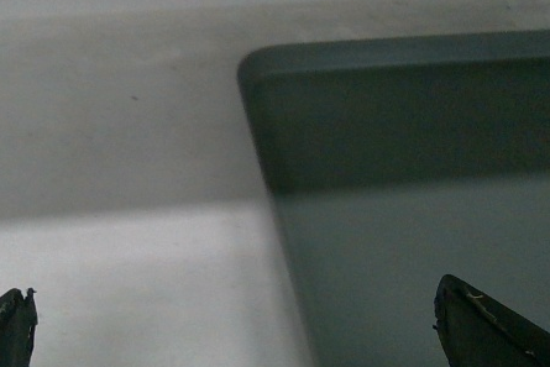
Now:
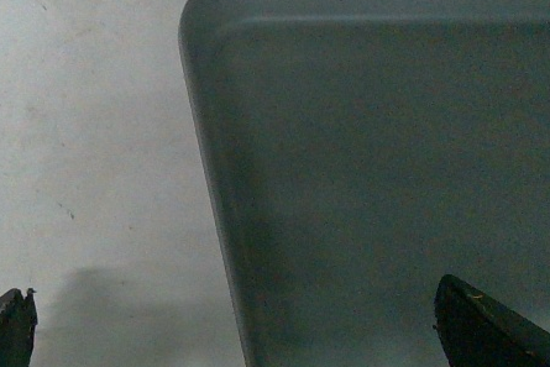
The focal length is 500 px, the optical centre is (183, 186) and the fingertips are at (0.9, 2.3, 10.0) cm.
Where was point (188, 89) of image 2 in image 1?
[244, 107]
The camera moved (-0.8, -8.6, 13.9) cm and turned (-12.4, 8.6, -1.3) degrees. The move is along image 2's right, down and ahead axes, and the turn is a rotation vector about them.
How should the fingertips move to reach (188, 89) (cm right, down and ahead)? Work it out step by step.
Same point in image 1: (244, 107)
Lens distortion: small
With the camera's turn undone = (244, 107) rotated by (12.4, -8.6, 1.3) degrees = (173, -8)
Disparity in y = -8 − 89 = -97 px
Pixels from centre = -8 − 186 = -194 px
Depth = (focal length × move down − pixels from centre × move ahead) / disparity = (500 × (-8.6) − (-194) × 13.9) / (-97) = (-4300 − (-2696.6)) / (-97) = -1603.4 / (-97) = 16.5 cm
Right of the camera = (x − centre x) × depth / focal length = (188 − 183) × 16.5 / 500 = 0.2 cm
Down from the camera = (y − centre y) × depth / focal length = (89 − 186) × 16.5 / 500 = -3.2 cm
From the fingertips = (right, down, depth) − fingertips = (0.2, -3.2, 16.5) − (0.9, 2.3, 10.0) = (-0.7, -5.5, 6.5) cm
Between the fingers? no
